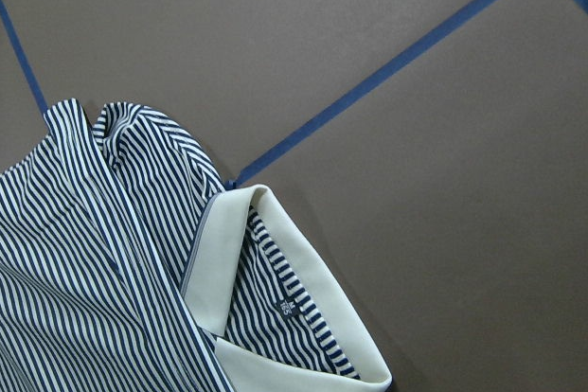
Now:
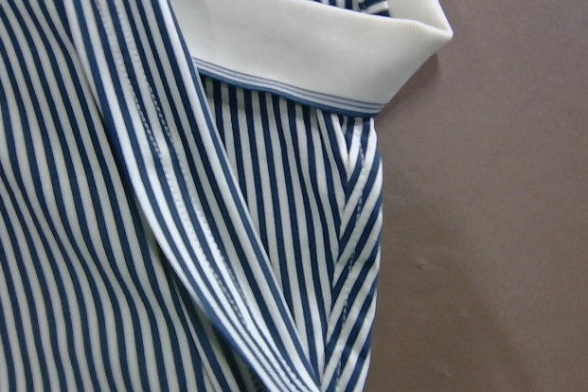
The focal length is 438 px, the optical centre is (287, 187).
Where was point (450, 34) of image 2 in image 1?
[389, 380]
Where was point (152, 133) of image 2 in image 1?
out of view
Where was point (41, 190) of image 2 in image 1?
out of view
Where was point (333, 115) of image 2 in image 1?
out of view
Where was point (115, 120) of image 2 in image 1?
out of view
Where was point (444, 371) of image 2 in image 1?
out of view
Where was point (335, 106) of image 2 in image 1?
out of view
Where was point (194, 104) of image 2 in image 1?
out of view
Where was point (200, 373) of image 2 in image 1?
out of view
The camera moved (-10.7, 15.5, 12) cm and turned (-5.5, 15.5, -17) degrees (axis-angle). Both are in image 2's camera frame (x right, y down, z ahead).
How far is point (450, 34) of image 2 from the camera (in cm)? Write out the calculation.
Match in image 1: (389, 380)
Lens distortion: small
With the camera's turn undone = (389, 380) rotated by (5.5, -15.5, 17) degrees = (217, 334)
Parallax in y = 334 - 34 = 300 px
Pixels from centre = 334 - 187 = 147 px
Depth = (focal length * move down - pixels from centre * move ahead) / parallax = (438 * 15.5 - 147 * 12) / 300 = (6789 - 1764) / 300 = 5025 / 300 = 16.8 cm
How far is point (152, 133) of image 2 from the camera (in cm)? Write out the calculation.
Match in image 1: out of view, so can't triangulate
Depth by eye ~ 16.2 cm
